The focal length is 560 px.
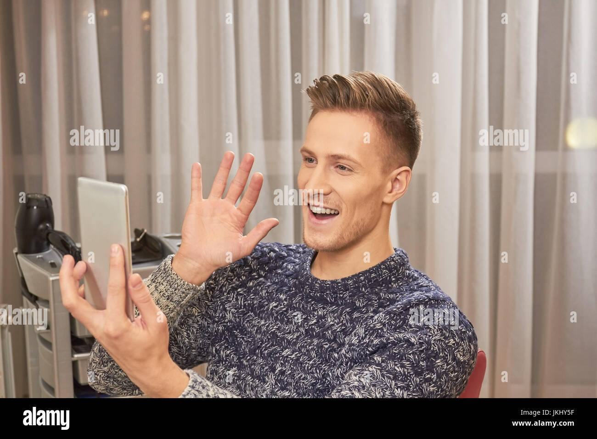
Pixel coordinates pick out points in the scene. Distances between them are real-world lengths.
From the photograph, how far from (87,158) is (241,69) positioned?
74cm

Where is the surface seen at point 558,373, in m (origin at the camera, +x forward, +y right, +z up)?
(2.36, 1.09, -0.64)

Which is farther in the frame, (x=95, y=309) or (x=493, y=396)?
(x=493, y=396)

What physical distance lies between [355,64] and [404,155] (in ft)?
4.05

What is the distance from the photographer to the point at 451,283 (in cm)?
233

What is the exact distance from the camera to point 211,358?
4.00 feet

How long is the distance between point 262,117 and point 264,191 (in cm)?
31

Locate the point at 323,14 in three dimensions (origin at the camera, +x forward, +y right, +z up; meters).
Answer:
(2.34, 0.10, 0.85)

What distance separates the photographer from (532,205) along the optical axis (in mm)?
2297

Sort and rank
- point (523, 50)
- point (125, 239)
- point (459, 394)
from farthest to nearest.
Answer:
point (523, 50) → point (459, 394) → point (125, 239)

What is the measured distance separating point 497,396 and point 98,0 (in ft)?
7.72

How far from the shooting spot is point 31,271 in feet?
5.55

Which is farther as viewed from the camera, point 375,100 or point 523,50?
point 523,50

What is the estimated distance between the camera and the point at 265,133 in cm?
237

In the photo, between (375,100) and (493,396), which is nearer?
(375,100)

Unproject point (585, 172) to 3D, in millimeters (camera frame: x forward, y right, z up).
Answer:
(2293, 1169, 192)

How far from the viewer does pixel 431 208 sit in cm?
232

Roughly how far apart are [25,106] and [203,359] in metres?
1.61

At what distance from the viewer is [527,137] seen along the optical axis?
2.28m

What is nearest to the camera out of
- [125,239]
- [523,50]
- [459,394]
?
[125,239]

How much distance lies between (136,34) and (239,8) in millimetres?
439

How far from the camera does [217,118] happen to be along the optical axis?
2.37 metres

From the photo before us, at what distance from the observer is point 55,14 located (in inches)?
90.6
